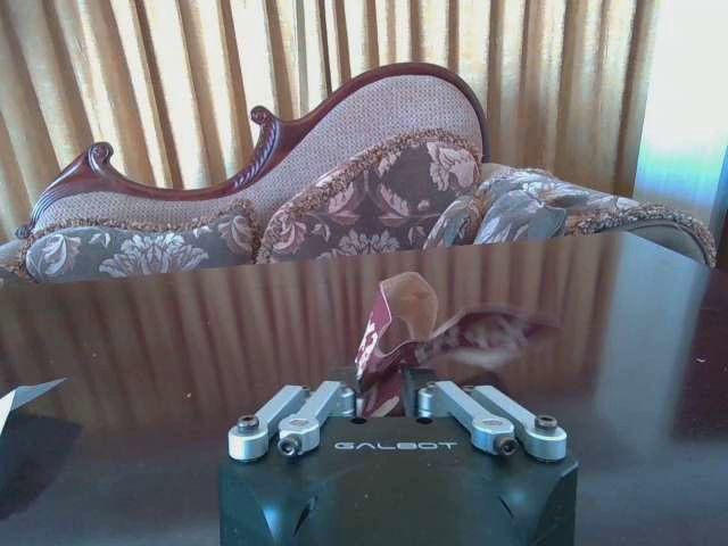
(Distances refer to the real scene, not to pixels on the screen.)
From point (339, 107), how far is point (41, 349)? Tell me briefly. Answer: Roughly 138 centimeters in a straight line.
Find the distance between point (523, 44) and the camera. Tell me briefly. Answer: Around 206 centimeters.
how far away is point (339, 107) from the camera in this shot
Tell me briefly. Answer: Maybe 155 centimeters.
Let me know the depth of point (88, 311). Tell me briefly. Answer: Point (88, 311) sits about 40 centimeters away.
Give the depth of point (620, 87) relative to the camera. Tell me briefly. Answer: I'd say 213 centimeters.
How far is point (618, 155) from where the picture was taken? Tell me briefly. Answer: Somewhere near 224 centimeters.
